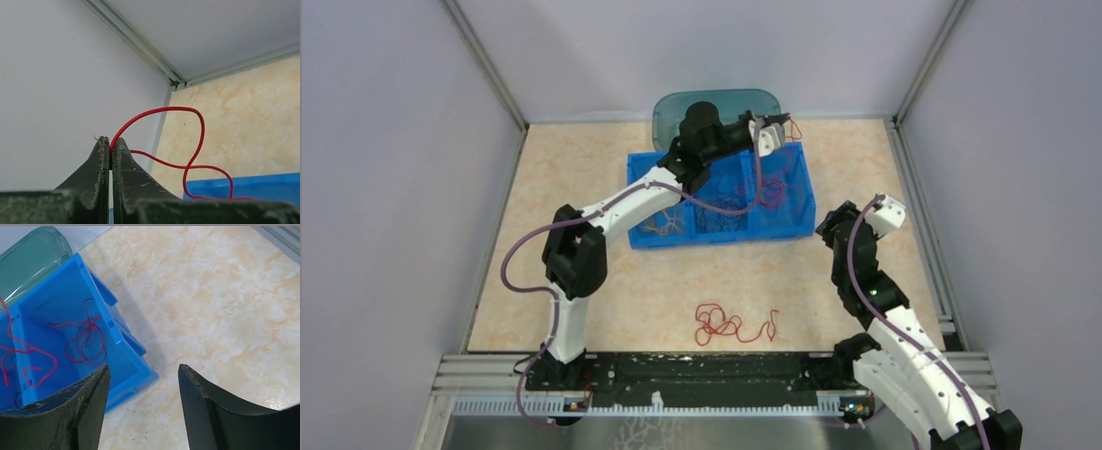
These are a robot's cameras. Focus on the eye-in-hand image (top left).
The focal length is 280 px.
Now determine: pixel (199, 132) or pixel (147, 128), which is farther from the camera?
Pixel (147, 128) lies farther out.
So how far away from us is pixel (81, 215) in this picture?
About 39 millimetres from the camera.
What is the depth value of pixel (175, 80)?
Its depth is about 764 millimetres.
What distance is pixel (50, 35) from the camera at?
Close to 528 millimetres.
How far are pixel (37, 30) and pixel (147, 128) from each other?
My estimate is 337 millimetres.
